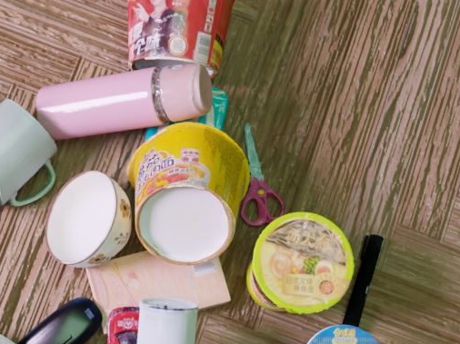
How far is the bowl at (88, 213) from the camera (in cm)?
96.6
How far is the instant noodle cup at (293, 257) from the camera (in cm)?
96.1
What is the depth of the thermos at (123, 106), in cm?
96.3
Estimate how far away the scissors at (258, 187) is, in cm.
103.1
